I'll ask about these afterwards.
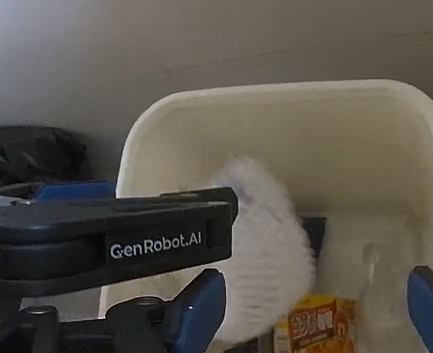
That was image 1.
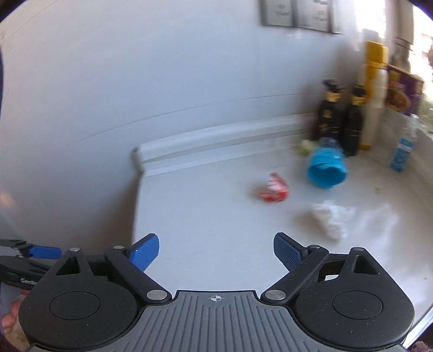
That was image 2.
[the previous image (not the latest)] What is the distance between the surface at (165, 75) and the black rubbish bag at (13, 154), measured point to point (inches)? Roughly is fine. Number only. 12
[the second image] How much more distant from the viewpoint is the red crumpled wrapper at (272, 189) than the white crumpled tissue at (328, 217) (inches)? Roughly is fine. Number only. 2
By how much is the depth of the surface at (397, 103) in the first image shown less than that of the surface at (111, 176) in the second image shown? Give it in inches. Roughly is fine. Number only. 5
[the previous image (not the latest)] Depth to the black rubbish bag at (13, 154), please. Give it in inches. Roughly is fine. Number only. 28
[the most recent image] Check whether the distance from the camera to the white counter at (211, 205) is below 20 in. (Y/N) Y
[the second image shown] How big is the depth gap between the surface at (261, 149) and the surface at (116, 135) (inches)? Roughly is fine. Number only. 2
